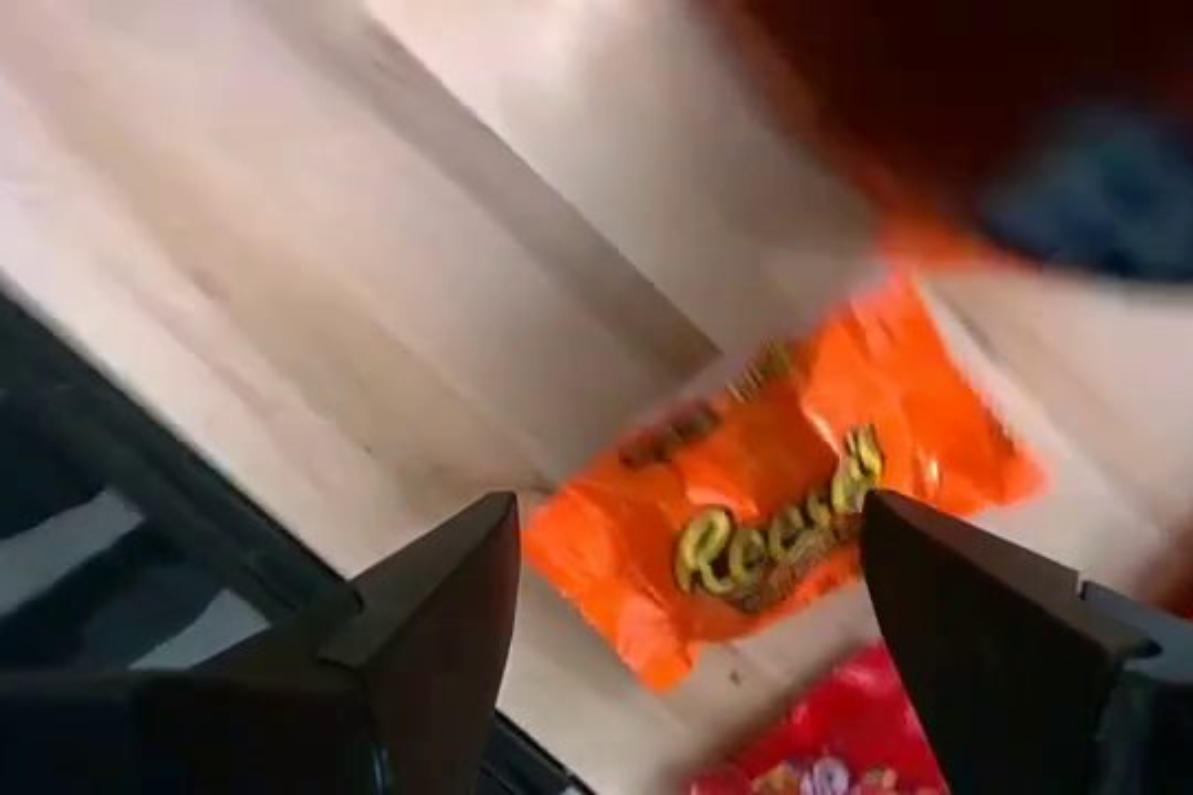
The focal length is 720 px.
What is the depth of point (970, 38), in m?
0.125
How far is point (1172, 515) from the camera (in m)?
0.141
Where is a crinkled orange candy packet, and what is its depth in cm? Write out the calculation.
Position in the image: (694, 539)
Opposite edges: (569, 597), (966, 382)
Size in the image = √((966 - 569)² + (597 - 382)²) = 451 px
Physical size ≈ 8.4 cm
Distance = focal length × physical size / size in the image = 720 × 8.4 / 451 = 13.4 cm
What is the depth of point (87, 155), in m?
0.146
